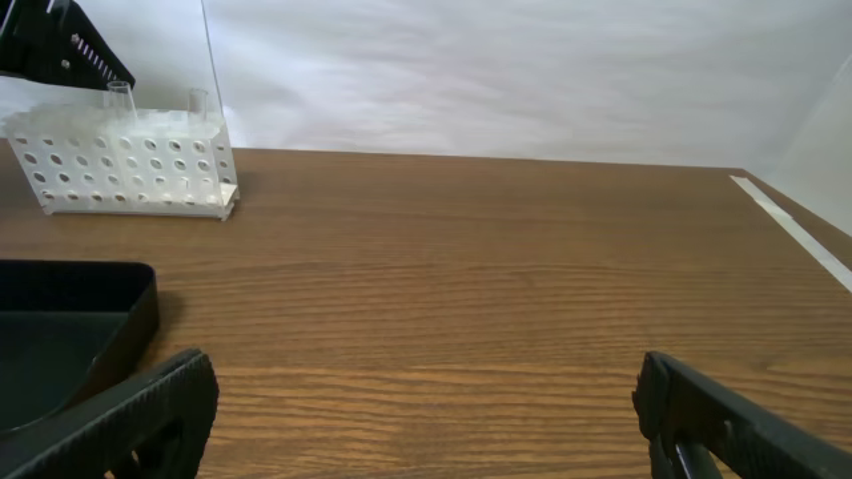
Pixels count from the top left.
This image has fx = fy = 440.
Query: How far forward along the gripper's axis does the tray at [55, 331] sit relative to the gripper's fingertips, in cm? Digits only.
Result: 13.4
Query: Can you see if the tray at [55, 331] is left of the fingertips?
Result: Yes.
